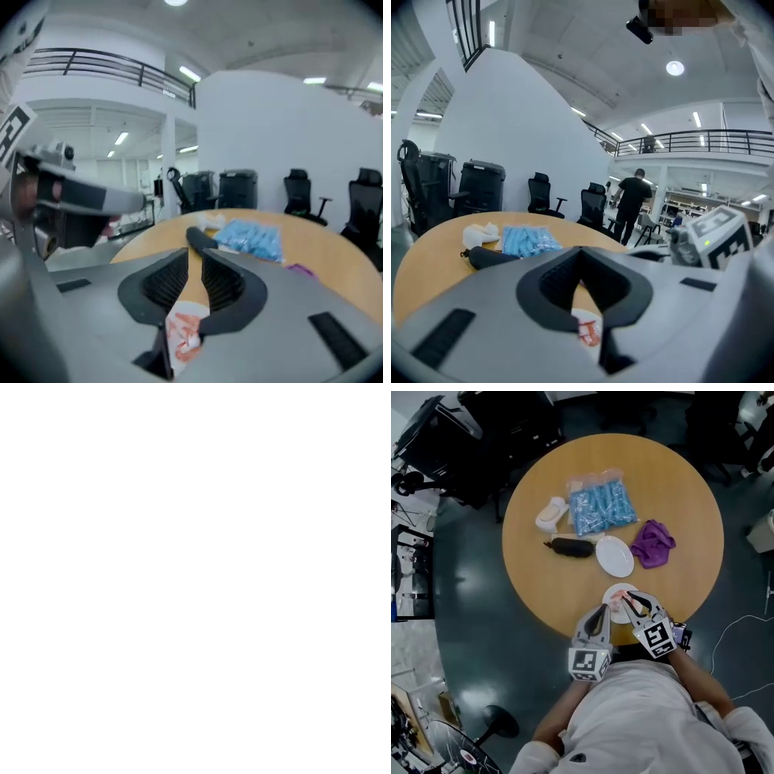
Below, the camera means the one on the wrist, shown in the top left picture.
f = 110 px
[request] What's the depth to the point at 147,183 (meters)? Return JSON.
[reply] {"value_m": 5.1}
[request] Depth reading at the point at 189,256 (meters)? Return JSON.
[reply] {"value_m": 0.4}
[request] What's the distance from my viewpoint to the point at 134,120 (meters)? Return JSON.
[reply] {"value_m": 2.3}
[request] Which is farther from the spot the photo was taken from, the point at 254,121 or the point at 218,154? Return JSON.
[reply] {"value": "point at 218,154"}
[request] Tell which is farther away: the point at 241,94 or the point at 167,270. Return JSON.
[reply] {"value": "point at 241,94"}
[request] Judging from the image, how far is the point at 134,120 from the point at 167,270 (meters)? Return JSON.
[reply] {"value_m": 3.1}
